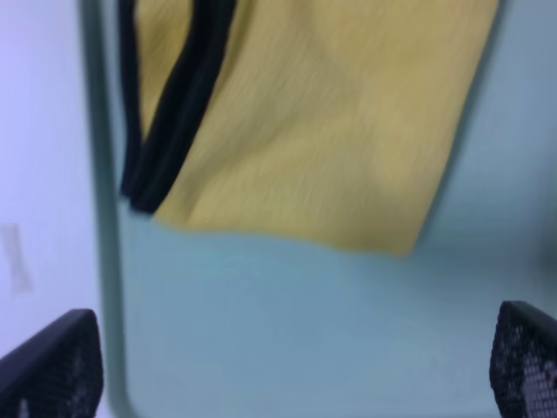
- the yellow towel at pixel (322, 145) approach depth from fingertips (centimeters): 15.3
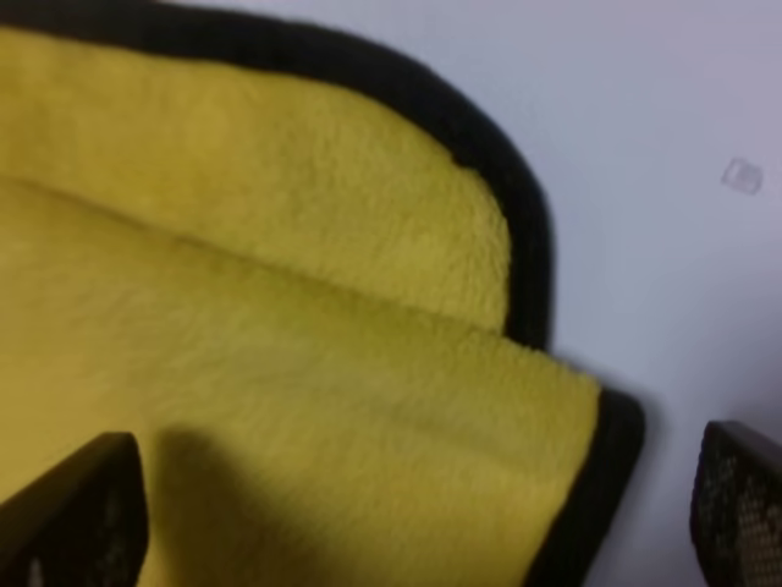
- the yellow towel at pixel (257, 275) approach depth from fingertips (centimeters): 2.2
